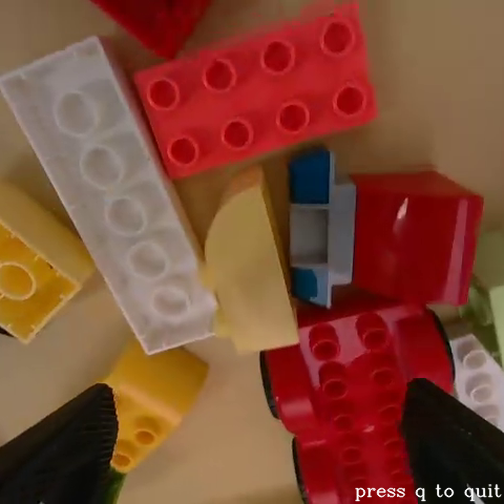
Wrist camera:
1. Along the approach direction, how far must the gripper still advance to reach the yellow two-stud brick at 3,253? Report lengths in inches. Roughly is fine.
2 inches
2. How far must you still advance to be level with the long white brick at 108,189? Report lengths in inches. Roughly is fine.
2 inches
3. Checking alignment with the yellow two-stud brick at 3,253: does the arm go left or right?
left
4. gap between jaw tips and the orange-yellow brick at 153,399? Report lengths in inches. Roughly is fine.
3 inches
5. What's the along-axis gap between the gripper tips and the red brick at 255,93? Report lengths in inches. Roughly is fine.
2 inches
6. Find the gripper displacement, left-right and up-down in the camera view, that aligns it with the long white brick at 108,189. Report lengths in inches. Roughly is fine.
left 2 inches, up 1 inch
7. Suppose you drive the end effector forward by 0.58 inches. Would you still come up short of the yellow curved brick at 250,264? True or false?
true
